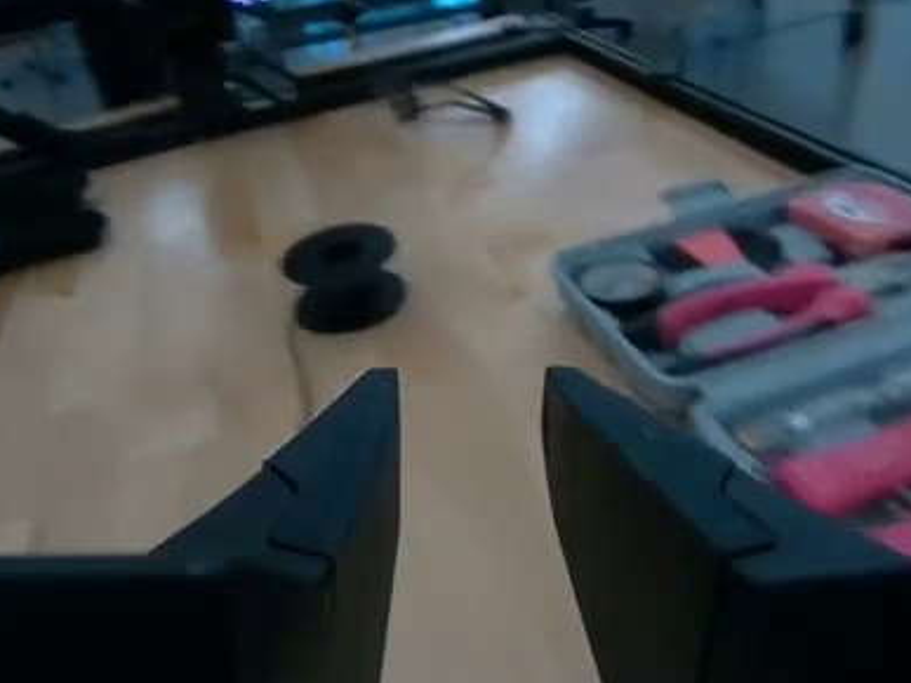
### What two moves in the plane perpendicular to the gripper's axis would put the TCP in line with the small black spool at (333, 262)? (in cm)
Left 5.1 cm, then down 9.4 cm.

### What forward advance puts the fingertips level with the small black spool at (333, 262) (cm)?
31.4 cm.

